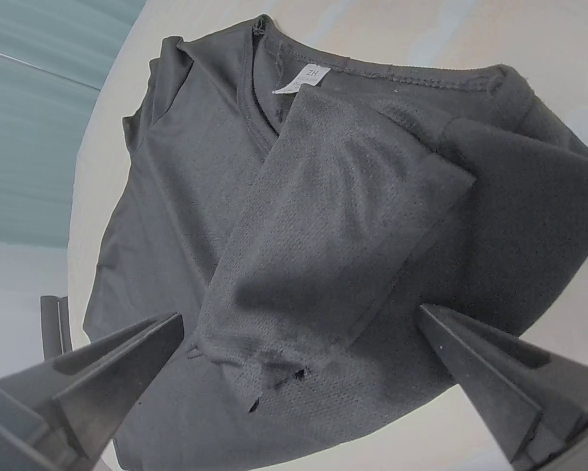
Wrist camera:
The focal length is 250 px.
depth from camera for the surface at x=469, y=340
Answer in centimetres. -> 6.4
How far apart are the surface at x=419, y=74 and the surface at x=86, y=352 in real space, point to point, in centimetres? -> 15.8
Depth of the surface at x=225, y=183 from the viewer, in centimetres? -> 16.4
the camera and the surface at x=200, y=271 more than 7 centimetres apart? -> yes
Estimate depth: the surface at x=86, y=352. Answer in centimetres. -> 5.6
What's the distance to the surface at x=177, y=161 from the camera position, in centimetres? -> 20.6
